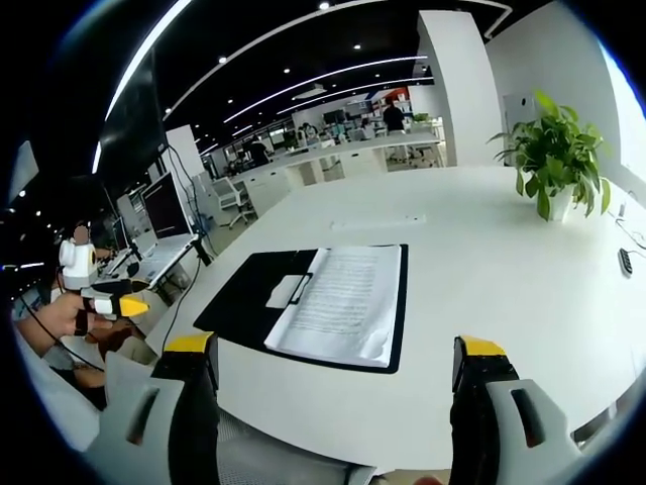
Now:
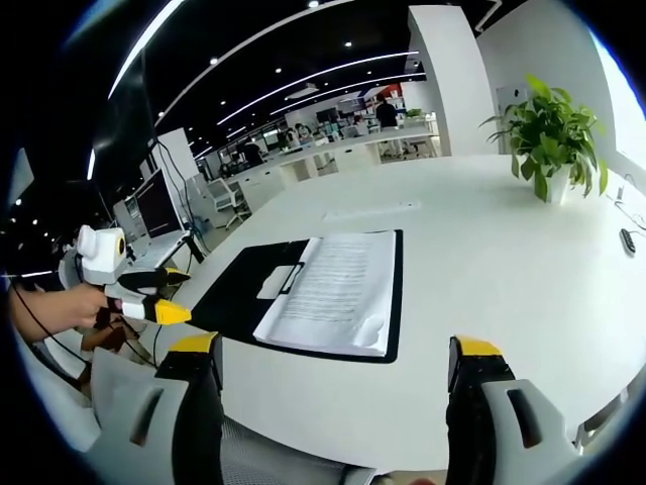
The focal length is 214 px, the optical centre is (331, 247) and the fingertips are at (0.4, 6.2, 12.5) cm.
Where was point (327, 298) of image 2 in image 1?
[335, 311]
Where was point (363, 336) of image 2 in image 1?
[369, 349]
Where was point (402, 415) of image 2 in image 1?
[403, 420]
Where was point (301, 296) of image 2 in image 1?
[310, 308]
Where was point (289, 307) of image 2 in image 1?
[298, 318]
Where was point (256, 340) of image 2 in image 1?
[267, 348]
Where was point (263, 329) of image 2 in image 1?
[274, 338]
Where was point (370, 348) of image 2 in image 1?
[375, 360]
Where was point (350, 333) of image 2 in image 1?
[357, 346]
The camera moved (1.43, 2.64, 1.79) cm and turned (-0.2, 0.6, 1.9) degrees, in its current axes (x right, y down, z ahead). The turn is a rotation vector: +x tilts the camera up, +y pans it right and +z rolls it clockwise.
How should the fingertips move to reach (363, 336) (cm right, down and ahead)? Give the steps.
In image 1: (369, 349)
Lens distortion: too large to triangulate
Depth by eye ~ 26.4 cm
Right of the camera ~ 4.2 cm
Down from the camera ~ 11.8 cm
From the fingertips = (right, down, depth) - fingertips = (4.2, 11.8, 26.4) - (0.4, 6.2, 12.5) = (3.8, 5.6, 13.9) cm
Would the fingertips close on that exact spot? no
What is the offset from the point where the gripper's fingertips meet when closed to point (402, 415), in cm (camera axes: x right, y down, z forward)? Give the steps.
In image 1: (403, 420)
Lens distortion: too large to triangulate
Depth by eye ~ 17.0 cm
Right of the camera ~ 7.7 cm
Down from the camera ~ 18.5 cm
From the fingertips = (right, down, depth) - fingertips = (7.7, 18.5, 17.0) - (0.4, 6.2, 12.5) = (7.3, 12.3, 4.5) cm
Would the fingertips close on that exact spot? no
